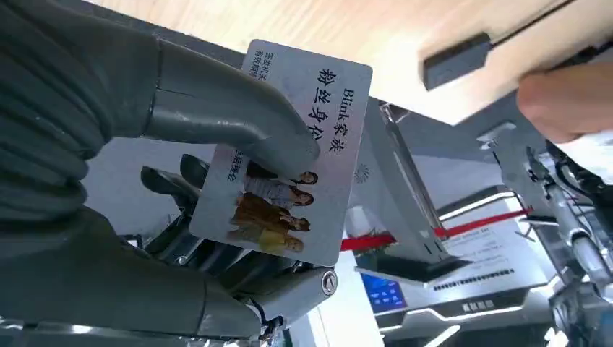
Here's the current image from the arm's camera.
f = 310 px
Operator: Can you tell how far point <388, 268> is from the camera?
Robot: Depth: 53.8 inches.
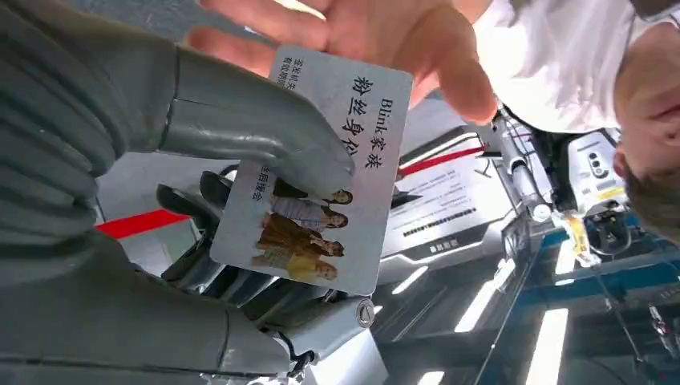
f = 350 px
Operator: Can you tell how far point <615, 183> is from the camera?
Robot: Depth: 68.0 inches.
